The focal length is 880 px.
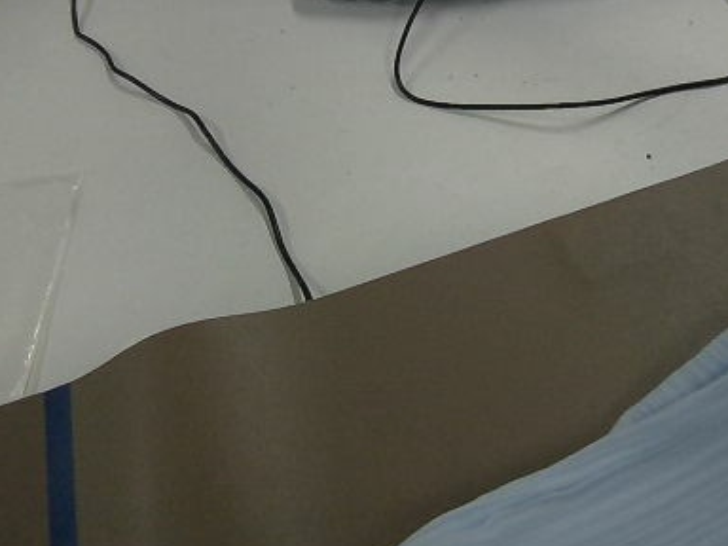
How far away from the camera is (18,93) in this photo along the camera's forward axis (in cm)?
63.8

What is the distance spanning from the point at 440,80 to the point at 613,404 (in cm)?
31.8

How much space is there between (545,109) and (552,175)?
0.153 feet

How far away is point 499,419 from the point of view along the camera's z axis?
0.30 metres

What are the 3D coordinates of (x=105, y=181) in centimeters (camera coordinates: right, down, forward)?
(-16.1, -5.8, 56.8)

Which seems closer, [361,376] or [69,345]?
[361,376]

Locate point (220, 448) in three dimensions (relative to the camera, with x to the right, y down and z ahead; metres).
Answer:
(-0.049, 0.061, 0.318)

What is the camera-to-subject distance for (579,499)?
0.28 m

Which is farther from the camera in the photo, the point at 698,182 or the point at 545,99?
the point at 545,99

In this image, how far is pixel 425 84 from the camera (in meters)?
0.56

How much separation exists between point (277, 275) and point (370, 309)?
0.16 meters

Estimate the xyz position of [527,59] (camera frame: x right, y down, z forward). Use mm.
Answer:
(106, -139, 560)

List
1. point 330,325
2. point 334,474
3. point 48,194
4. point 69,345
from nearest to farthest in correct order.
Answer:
point 334,474
point 330,325
point 69,345
point 48,194

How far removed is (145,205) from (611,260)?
0.32 meters

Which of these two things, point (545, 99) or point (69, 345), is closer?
point (69, 345)

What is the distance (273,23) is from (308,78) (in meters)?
0.07

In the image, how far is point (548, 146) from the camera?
1.679ft

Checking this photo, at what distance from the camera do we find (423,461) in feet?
0.98

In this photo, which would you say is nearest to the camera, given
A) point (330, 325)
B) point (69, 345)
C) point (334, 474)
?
point (334, 474)

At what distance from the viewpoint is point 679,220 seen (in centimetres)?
33.4

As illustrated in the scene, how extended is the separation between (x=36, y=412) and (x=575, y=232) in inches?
8.42

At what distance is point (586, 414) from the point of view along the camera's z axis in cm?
29.7

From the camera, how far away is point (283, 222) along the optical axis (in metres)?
0.52
